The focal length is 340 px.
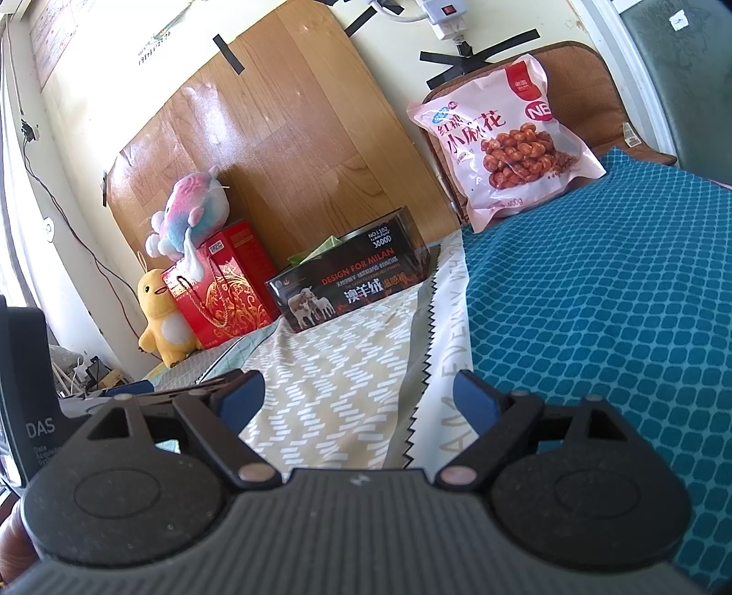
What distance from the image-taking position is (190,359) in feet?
2.158

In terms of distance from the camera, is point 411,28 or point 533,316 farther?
point 411,28

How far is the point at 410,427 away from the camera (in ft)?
0.601

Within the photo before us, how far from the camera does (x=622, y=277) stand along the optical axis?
0.185 metres

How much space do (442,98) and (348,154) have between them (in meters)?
0.189

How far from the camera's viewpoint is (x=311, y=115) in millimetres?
539

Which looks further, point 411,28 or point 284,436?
point 411,28

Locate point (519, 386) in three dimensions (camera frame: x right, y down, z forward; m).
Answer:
(0.092, 0.053, 0.171)

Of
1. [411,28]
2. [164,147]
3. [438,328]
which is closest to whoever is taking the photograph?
[438,328]

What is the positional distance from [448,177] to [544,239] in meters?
0.273

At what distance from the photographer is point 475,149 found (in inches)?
16.66

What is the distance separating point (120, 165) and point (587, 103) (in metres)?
1.037

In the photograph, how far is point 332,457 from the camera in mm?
203

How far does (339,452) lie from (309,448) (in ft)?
0.096

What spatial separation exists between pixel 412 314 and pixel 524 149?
0.274 meters

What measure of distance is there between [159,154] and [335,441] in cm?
74.2

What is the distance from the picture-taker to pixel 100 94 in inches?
23.97

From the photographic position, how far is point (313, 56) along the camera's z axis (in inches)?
19.53

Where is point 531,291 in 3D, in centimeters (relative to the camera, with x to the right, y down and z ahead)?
(13.8, -0.1, 24.4)

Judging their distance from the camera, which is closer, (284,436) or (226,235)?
(284,436)

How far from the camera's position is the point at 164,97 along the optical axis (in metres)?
0.587

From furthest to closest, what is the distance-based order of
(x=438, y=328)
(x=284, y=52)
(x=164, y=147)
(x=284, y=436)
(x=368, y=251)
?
(x=164, y=147), (x=284, y=52), (x=368, y=251), (x=438, y=328), (x=284, y=436)

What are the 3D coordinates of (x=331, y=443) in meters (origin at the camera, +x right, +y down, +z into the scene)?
(-0.017, 0.103, 0.217)
